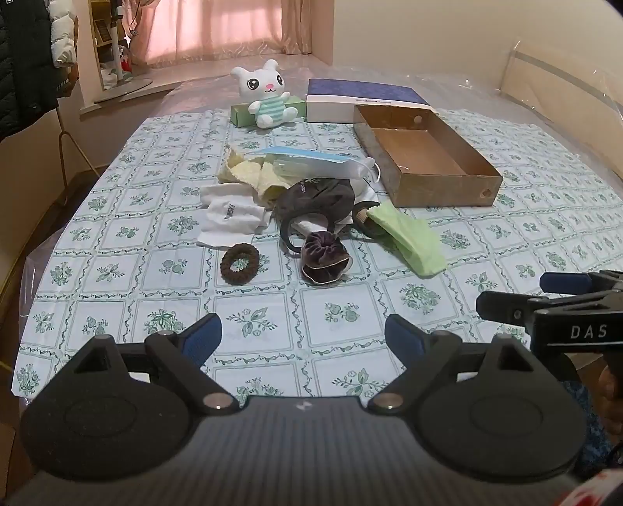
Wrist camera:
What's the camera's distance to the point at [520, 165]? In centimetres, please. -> Around 59.0 cm
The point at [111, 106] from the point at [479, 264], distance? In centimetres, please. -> Around 177.1 cm
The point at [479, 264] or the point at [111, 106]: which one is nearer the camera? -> The point at [479, 264]
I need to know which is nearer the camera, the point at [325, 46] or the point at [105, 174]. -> The point at [105, 174]
